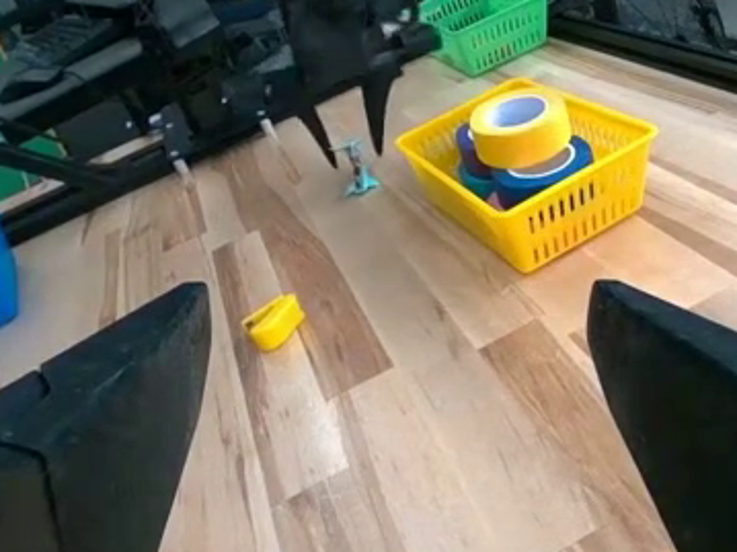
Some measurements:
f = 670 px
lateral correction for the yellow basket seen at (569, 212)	right
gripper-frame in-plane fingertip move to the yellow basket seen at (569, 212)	11.9 centimetres to the right, then 9.0 centimetres down
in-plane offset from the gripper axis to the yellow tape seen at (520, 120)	10.1 centimetres to the right, then 5.0 centimetres down
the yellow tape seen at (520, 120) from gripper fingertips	34.1 centimetres
